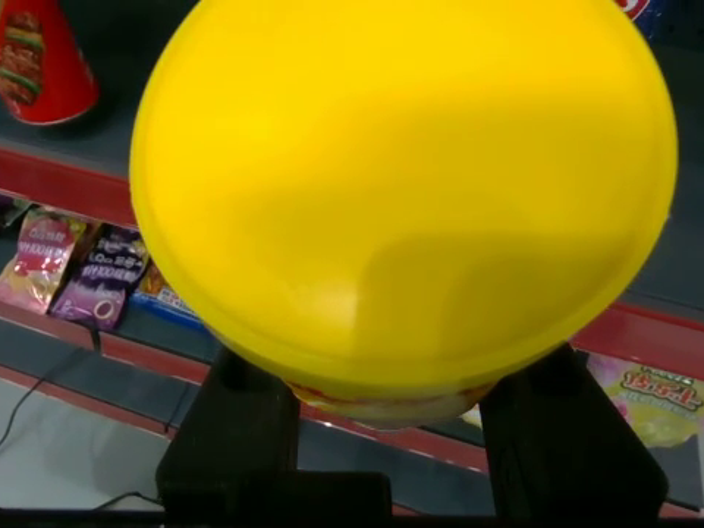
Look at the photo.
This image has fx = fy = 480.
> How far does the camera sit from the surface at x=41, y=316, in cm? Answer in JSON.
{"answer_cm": 75.3}
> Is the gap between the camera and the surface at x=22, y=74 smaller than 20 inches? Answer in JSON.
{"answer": true}
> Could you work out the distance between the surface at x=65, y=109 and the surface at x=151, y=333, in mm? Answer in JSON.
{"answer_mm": 459}
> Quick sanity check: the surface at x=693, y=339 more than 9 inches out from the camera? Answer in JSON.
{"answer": true}
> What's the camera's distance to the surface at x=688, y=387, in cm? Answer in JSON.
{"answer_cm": 54.9}
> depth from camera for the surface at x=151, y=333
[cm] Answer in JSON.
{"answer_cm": 72.9}
